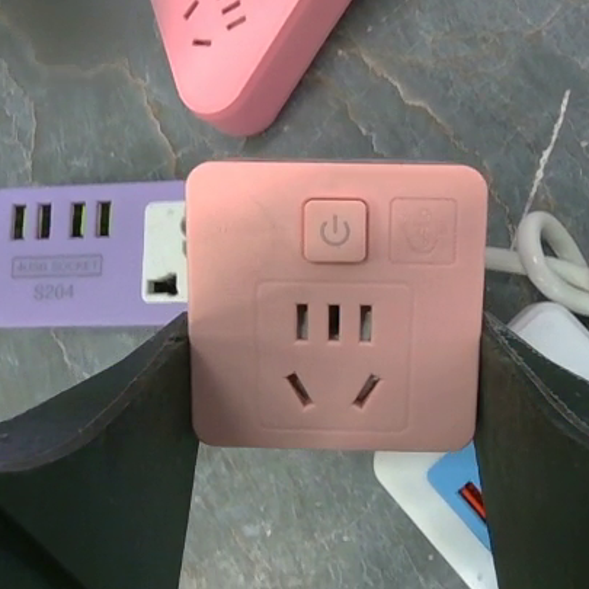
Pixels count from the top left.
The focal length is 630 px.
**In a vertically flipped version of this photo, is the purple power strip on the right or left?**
Left

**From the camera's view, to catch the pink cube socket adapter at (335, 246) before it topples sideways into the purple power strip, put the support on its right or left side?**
Left

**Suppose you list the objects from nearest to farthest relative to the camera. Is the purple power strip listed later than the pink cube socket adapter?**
Yes

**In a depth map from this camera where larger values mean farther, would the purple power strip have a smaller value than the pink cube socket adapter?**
No

